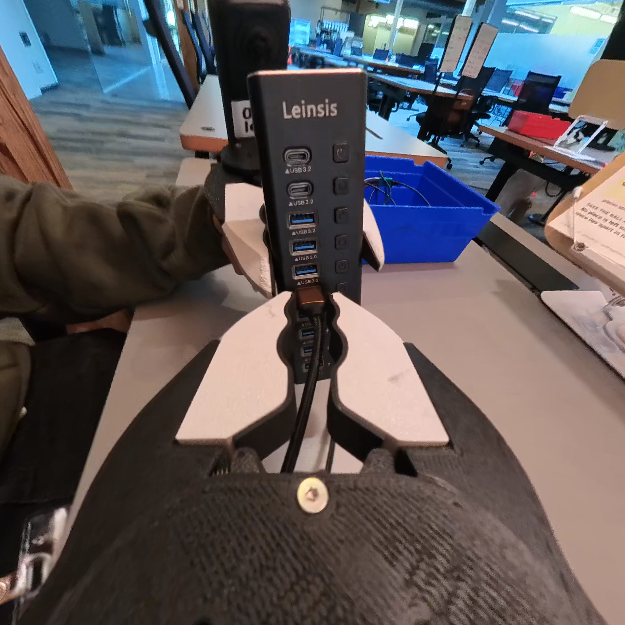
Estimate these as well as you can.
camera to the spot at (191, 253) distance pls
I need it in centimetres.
26.8
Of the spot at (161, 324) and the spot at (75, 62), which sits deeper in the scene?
spot at (75, 62)
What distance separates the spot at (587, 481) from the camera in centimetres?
23.3
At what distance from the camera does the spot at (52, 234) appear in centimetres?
24.6
